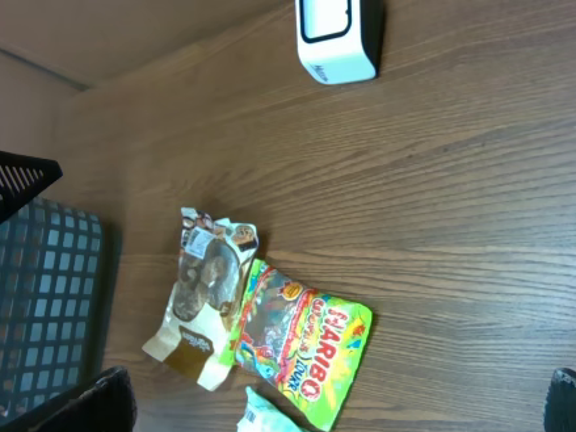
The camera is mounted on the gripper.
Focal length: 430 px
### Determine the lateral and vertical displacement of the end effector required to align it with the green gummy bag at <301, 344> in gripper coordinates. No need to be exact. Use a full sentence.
To center the green gummy bag at <301, 344> on the tool axis, the gripper moves 4 cm to the left and 25 cm down.

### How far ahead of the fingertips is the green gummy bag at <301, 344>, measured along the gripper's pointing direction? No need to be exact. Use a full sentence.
The axial distance from the jaws to the green gummy bag at <301, 344> is 32 cm.

